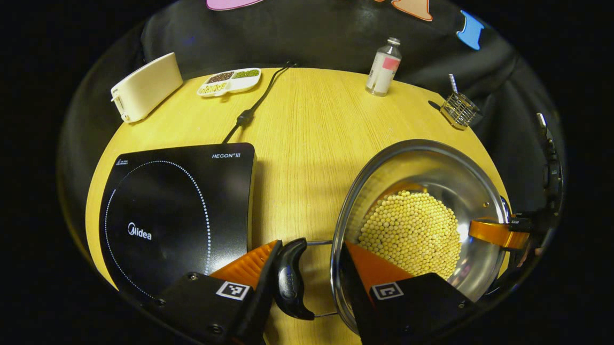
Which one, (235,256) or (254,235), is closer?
(235,256)

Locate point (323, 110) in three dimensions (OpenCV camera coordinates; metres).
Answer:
(0.029, -0.133, 0.301)

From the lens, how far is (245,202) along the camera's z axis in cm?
13.8

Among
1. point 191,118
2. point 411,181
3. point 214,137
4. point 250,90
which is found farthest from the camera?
point 250,90

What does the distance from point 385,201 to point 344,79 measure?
1.282 feet

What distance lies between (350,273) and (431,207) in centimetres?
16.7

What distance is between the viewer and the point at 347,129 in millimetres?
274

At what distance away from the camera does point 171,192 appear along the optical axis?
133 millimetres

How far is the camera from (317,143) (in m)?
0.250

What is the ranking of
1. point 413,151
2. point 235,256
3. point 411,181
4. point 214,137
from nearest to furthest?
point 235,256
point 413,151
point 411,181
point 214,137

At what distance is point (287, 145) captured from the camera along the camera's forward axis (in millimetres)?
244

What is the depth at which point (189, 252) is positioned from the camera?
0.107 m

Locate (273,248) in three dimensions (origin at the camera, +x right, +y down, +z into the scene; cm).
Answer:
(-2.7, 7.0, 12.5)

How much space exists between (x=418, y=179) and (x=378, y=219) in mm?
84

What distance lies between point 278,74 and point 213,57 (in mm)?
255

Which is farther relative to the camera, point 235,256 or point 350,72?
point 350,72

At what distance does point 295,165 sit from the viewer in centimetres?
22.5

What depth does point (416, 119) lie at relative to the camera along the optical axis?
32.0 cm

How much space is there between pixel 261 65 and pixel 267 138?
14.90 inches

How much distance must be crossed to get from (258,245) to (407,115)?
404mm

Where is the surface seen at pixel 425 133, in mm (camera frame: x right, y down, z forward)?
(254, -97, 295)

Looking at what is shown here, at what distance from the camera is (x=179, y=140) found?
239 millimetres
